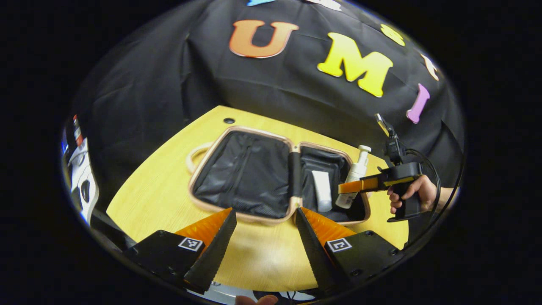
How far is the yellow wooden table @ (161,190) from where the picture was taken (cm)? 24.0 cm
Please estimate how far the yellow wooden table @ (161,190) lies from the spot at (220,138). Answer in cm. 22.7 cm
Can you tell how far the spot at (283,207) is from the camera (cm)? 27.0 cm
In three-dimensional space, how far apart are the spot at (288,161) and the spot at (345,86) (cm)? 45.1 cm
Find the depth of the spot at (341,81). Answer in cm. 43.9 cm
What's the z-distance of the spot at (220,138) from the camera (cm)? 35.2 cm
how far away is the spot at (345,86) from the camera in this shot
Answer in cm. 44.5 cm
Depth check: is the spot at (360,123) in front of the spot at (264,201) from the camera's point of view? Reply YES or NO. NO
